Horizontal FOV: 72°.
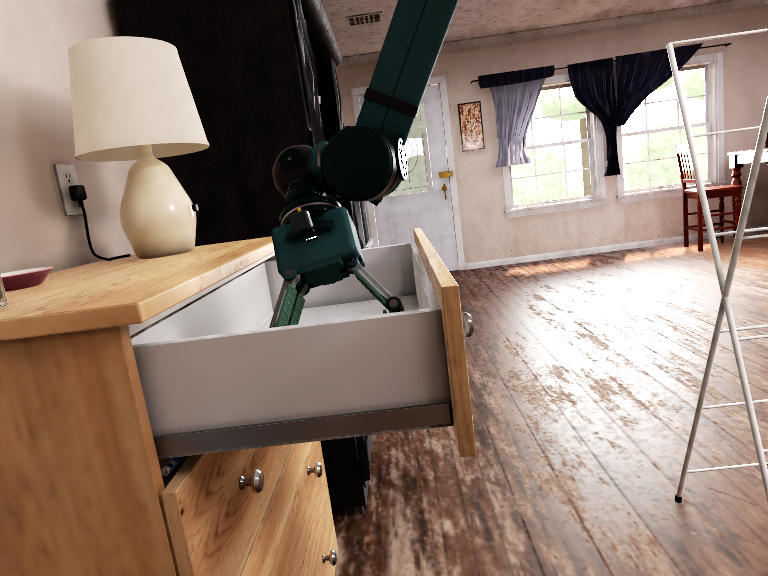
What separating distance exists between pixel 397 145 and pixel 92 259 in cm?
89.9

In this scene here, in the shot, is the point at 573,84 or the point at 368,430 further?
the point at 573,84

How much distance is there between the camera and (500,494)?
1727 millimetres

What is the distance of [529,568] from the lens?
138.9 cm

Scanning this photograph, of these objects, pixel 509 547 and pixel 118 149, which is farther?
pixel 509 547

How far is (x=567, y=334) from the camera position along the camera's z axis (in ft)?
10.710

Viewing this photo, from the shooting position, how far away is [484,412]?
234.1 centimetres

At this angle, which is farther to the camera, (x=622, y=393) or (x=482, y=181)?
(x=482, y=181)

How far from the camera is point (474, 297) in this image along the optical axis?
4.608 metres

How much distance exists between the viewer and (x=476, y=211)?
5.948 metres

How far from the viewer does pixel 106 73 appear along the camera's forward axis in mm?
977

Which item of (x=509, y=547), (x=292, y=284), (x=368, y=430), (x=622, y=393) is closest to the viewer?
(x=368, y=430)

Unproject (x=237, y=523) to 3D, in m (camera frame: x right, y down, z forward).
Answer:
(-0.207, 0.332, 0.741)

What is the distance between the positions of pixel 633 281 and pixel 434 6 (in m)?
4.248

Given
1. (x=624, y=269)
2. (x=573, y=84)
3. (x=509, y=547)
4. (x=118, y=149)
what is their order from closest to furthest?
(x=118, y=149) → (x=509, y=547) → (x=624, y=269) → (x=573, y=84)

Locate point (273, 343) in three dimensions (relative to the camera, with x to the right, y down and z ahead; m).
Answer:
(-0.121, 0.061, 0.573)

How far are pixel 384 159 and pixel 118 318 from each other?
374mm

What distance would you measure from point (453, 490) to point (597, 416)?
766 millimetres

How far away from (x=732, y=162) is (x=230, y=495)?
20.307ft

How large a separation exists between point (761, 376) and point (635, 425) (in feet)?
2.493

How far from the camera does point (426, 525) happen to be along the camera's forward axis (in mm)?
1620

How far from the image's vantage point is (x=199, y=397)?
58.6 cm

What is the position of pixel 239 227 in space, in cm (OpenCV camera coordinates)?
(-42.5, -17.8, 154.5)
